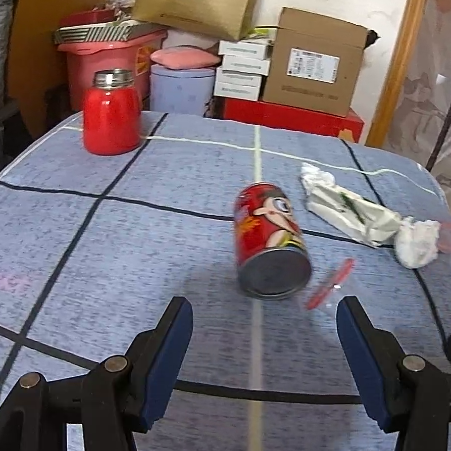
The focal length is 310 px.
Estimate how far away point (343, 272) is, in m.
0.259
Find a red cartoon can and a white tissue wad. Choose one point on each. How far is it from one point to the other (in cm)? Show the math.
Red cartoon can: at (270, 239), depth ≈ 20.1 cm
White tissue wad: at (417, 243), depth ≈ 26.5 cm
Gap in the image plane ≈ 13.9 cm
Depth gap = 26.5 − 20.1 = 6.4 cm
Distance = √(gap in the image plane² + depth gap²) = √(13.9² + 6.4²) = 15.3 cm
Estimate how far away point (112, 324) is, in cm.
17.6
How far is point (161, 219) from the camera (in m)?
0.269
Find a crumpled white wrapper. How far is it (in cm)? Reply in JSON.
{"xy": [351, 209], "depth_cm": 28.8}
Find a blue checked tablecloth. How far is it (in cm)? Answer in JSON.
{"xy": [118, 252], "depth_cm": 22.7}
